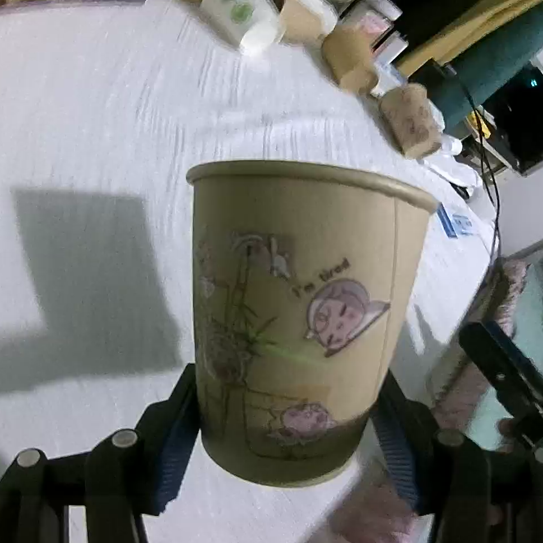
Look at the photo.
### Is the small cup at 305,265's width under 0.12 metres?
yes

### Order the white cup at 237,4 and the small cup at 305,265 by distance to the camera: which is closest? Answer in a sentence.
Comparing how far the white cup at 237,4 and the small cup at 305,265 are from the camera, the nearer is the small cup.

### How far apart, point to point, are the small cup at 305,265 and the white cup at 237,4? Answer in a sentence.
The real-world distance between the small cup at 305,265 and the white cup at 237,4 is approximately 0.357 metres.

